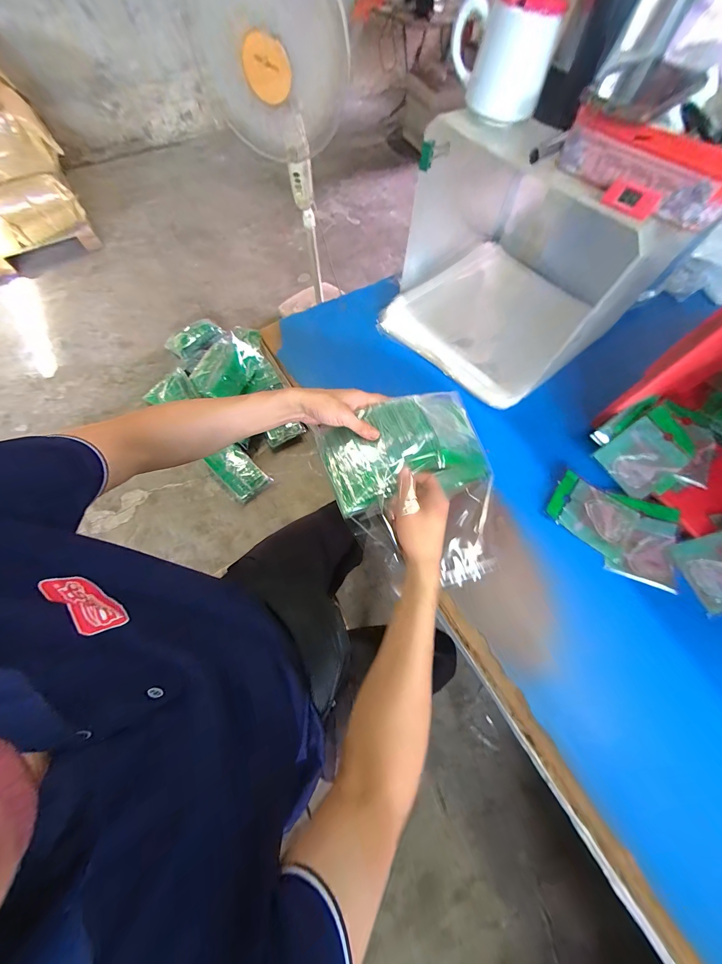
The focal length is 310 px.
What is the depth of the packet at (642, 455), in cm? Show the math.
Opposite edges: (618, 485), (692, 420)
Physical size ≈ 16.6 cm
Size in the image = sqrt((692 - 618)^2 + (485 - 420)^2) = 98 px
Depth = focal length * physical size / size in the image = 310 * 16.6 / 98 = 52.5 cm
